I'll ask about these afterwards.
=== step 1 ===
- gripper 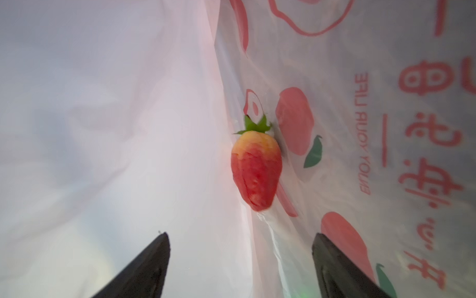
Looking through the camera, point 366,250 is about 4.7 inches away.
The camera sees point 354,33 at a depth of 3.0 inches.
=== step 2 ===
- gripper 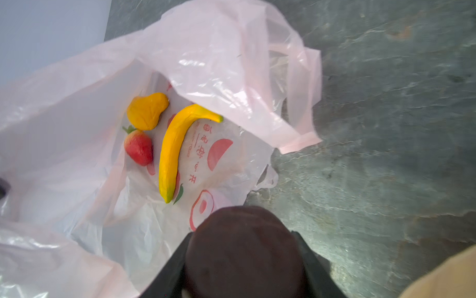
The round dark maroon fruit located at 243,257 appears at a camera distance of 2.7 inches.
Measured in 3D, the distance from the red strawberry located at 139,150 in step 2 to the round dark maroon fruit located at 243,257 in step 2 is 14.2 inches.
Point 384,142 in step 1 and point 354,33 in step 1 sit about 1.9 inches from each other.
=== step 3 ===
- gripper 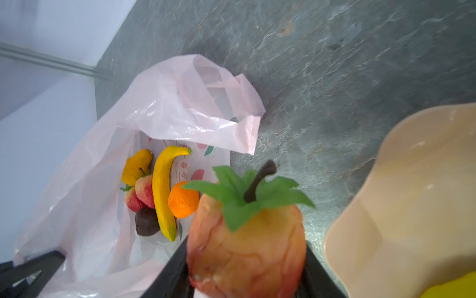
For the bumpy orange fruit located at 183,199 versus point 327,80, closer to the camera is point 327,80.
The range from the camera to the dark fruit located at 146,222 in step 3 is 15.1 inches.
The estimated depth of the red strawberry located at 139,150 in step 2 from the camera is 14.3 inches.
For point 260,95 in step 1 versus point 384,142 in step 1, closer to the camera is point 384,142 in step 1.
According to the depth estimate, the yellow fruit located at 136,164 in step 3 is 16.5 inches from the camera.
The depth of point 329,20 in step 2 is 8.4 inches.
